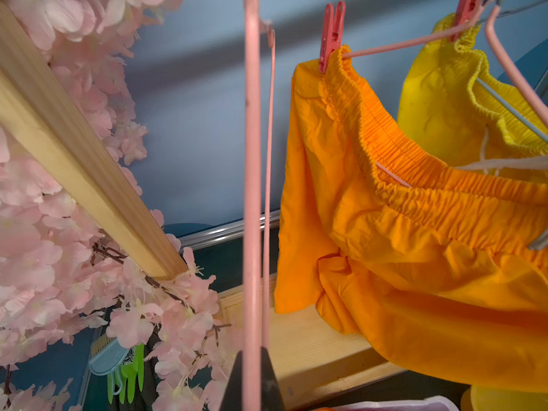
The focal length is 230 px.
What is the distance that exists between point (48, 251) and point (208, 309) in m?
0.130

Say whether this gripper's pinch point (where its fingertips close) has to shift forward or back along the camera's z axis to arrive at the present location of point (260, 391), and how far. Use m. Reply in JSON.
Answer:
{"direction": "back", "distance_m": 0.026}

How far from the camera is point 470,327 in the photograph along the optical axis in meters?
0.236

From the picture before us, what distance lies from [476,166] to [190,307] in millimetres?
274

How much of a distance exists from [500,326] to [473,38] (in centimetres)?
29.6

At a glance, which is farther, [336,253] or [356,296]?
[336,253]

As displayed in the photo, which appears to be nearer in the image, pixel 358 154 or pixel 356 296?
pixel 358 154

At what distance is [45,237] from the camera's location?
0.154m

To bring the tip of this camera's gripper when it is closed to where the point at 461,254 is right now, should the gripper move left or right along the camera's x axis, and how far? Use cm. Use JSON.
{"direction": "right", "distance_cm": 16.8}

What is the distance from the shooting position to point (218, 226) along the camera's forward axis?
58.8cm

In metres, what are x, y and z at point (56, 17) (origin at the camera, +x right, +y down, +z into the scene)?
(-0.113, -0.091, 0.115)

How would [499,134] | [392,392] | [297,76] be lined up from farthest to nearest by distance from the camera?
[392,392] > [297,76] > [499,134]

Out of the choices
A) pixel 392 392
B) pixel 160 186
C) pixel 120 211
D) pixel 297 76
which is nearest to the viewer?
pixel 120 211

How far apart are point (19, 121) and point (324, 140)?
0.280m

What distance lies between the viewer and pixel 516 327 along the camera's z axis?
0.678 ft

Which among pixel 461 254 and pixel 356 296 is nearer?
pixel 461 254

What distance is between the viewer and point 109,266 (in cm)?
22.5

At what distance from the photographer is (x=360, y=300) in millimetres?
402

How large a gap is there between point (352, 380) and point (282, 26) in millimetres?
541

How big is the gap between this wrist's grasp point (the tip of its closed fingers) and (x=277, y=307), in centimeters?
39.4

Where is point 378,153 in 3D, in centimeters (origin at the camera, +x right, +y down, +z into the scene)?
(10.9, -5.0, 26.3)

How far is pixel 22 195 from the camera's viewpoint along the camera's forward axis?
12.6 cm

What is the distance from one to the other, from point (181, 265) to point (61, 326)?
15.4 centimetres

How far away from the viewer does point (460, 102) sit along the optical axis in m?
0.315

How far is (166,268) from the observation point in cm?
20.1

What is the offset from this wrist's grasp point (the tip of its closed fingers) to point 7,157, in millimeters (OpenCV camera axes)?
(-132, -82, 19)

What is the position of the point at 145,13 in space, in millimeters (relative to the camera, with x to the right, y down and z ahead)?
(-74, -102, 132)
